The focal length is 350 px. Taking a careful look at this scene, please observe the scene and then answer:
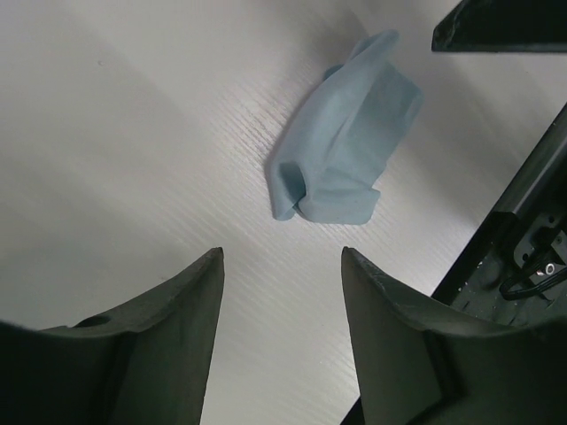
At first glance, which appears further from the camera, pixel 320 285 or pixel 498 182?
pixel 498 182

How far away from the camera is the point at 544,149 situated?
28.7 cm

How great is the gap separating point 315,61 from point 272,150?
0.063m

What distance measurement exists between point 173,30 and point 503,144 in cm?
25.6

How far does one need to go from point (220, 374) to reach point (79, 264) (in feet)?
0.346

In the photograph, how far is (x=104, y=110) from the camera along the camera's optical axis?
18.1cm

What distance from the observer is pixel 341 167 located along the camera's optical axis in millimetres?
229

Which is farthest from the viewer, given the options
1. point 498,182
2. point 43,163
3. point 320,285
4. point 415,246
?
point 498,182

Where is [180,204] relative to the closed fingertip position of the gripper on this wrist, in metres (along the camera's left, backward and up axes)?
(0.058, -0.048, 0.022)

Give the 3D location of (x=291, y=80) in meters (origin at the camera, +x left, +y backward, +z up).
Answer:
(-0.004, -0.212, 0.082)

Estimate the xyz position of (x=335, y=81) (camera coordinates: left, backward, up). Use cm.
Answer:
(-3.2, -21.5, 8.2)

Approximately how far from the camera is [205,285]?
0.371ft

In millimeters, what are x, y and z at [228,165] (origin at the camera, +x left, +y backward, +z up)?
(33, -204, 28)

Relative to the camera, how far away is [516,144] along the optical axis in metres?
0.278

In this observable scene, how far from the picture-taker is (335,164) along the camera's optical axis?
0.745ft

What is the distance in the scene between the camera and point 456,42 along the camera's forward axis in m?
0.164

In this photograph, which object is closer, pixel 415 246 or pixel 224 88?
pixel 224 88

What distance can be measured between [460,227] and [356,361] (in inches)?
7.37

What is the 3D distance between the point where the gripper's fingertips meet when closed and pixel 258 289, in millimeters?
76

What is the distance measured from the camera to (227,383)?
0.215m

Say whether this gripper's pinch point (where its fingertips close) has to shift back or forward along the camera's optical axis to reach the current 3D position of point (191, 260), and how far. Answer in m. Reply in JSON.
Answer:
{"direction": "forward", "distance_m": 0.053}

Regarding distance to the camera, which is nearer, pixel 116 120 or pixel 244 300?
pixel 116 120

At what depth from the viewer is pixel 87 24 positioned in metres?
0.175

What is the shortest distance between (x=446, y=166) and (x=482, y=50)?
0.363 ft

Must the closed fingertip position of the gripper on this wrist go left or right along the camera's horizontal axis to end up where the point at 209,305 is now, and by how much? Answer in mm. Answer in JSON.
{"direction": "left", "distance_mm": 24}

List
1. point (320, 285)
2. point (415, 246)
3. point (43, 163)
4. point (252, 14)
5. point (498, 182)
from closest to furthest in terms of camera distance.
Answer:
point (43, 163) < point (252, 14) < point (320, 285) < point (415, 246) < point (498, 182)

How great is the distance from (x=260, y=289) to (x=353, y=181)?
94 mm
